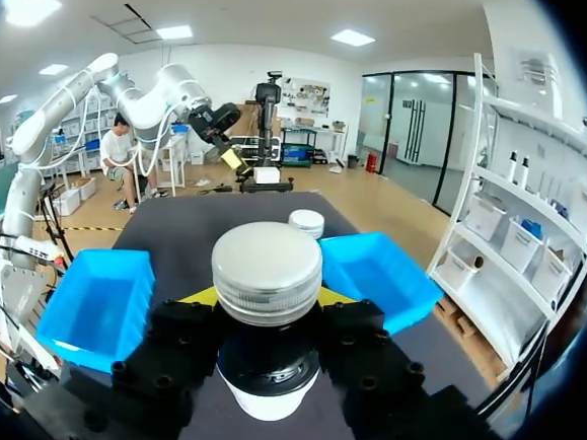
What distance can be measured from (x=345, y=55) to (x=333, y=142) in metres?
2.12

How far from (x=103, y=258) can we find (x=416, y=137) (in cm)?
421.9

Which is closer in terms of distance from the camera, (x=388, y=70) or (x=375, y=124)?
(x=388, y=70)

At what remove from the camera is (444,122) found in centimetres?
253.9

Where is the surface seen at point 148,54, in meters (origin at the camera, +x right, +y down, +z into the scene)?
(-2.874, -3.352, 2.581)

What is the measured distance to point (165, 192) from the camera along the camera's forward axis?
7.705 ft

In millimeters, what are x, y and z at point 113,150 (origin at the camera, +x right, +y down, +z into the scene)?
(-1947, -736, 1622)

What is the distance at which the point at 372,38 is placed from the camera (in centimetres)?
237.4

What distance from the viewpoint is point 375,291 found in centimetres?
40.4

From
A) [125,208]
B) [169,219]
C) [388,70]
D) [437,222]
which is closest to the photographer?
[169,219]

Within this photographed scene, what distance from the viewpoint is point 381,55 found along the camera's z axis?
10.087 feet

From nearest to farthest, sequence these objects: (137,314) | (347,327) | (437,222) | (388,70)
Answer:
(347,327)
(137,314)
(437,222)
(388,70)

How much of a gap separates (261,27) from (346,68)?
231.6 cm

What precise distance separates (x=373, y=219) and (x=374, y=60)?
3.68 meters

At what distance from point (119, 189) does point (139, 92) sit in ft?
9.44

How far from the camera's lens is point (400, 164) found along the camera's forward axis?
373.9 cm

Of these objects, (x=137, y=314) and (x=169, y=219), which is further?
(x=169, y=219)

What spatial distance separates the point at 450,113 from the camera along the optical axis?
236.6 cm

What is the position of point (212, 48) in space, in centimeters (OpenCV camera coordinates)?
(-154.6, -341.2, 300.9)

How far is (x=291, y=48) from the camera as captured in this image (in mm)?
3415

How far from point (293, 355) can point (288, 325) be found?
0.02m

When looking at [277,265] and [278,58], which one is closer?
[277,265]

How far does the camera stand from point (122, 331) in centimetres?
17.7
